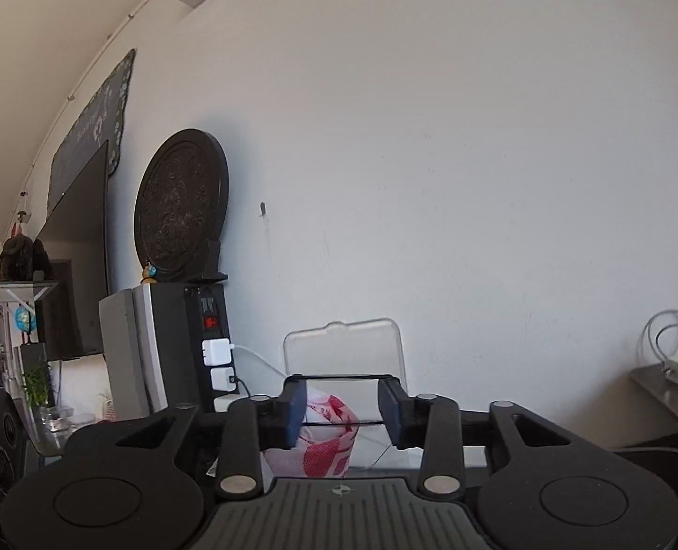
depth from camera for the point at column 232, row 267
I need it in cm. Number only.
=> 74.6
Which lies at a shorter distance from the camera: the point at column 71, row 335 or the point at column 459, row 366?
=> point at column 459, row 366
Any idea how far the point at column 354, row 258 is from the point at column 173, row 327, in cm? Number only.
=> 37.4
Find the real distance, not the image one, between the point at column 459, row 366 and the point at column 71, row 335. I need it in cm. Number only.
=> 144.7
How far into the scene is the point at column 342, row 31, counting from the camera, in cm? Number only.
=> 63.7
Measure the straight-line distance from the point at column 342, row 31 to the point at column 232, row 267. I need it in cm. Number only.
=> 58.8
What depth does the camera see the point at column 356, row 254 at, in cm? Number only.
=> 61.2
